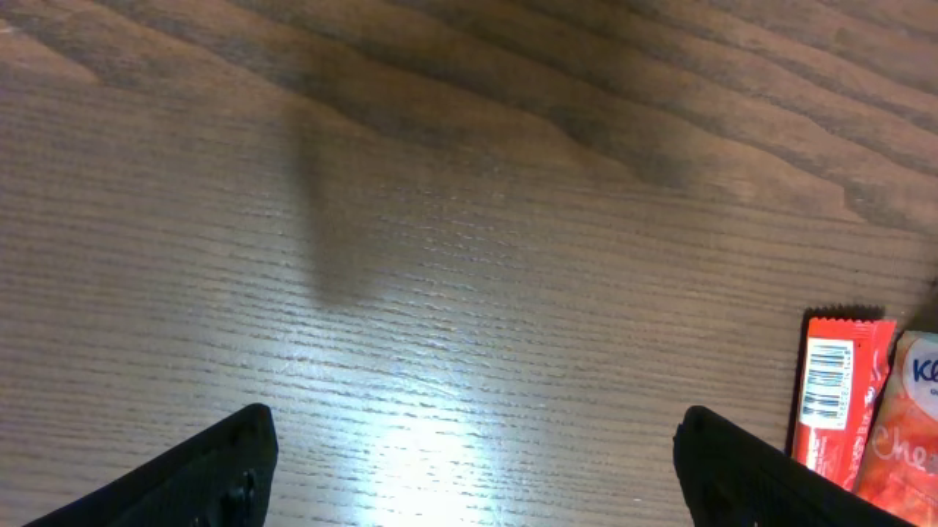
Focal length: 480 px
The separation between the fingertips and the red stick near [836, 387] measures 152 mm.
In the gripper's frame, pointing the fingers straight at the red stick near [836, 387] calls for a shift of 132 mm to the right and 43 mm down.
